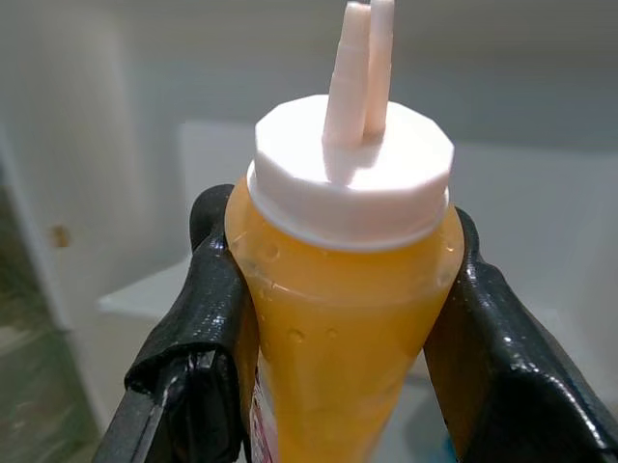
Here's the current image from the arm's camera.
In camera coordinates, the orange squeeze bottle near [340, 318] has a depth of 6.3 cm.
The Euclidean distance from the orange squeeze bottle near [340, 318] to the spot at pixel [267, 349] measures 2.0 cm.
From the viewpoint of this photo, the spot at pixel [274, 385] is 8.3 cm away.
